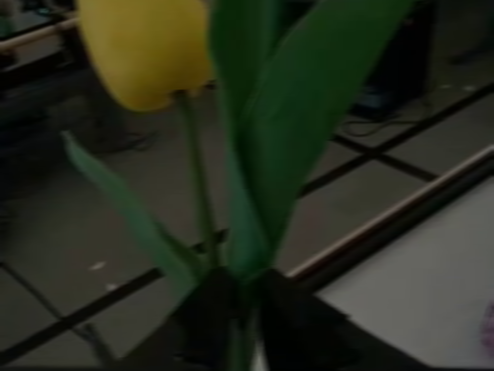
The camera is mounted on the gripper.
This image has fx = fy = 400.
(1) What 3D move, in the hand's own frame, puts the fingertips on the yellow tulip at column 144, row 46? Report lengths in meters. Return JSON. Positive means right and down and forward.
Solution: {"right_m": -0.028, "down_m": -0.062, "forward_m": 0.023}
